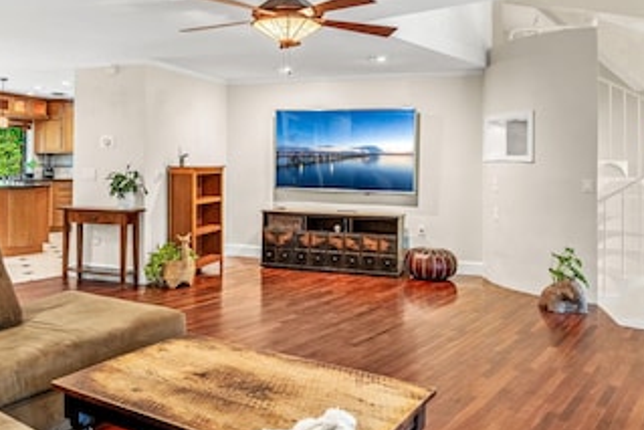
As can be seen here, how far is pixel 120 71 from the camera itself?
6314mm

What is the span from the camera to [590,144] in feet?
19.0

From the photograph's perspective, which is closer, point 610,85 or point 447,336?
point 447,336

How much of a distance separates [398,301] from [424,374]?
6.43ft

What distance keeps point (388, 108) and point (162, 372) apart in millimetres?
5672

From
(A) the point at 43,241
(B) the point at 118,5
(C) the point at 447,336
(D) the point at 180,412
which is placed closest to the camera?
(D) the point at 180,412

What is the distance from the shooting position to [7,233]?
303 inches

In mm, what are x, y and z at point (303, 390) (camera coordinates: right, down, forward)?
(-77, 649, 2310)

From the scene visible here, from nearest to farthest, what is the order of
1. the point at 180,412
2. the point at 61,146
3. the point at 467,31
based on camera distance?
1. the point at 180,412
2. the point at 467,31
3. the point at 61,146

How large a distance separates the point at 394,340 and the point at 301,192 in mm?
3620

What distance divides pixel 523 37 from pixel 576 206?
74.1 inches

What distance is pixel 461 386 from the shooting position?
3751 millimetres

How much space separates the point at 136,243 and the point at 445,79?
162 inches

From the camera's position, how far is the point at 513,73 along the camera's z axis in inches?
256

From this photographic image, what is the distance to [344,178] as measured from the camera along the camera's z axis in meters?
7.72

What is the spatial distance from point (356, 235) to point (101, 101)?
130 inches

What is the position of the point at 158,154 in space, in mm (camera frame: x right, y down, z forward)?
(-1838, -685, 6516)

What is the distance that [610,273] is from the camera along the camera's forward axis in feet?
21.1

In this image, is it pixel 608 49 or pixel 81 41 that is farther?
pixel 608 49

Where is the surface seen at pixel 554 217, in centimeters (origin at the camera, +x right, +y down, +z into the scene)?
(227, -1, 615)

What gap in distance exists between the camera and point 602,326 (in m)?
5.19

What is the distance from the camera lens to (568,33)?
595 cm

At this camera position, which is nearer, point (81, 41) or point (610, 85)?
point (81, 41)
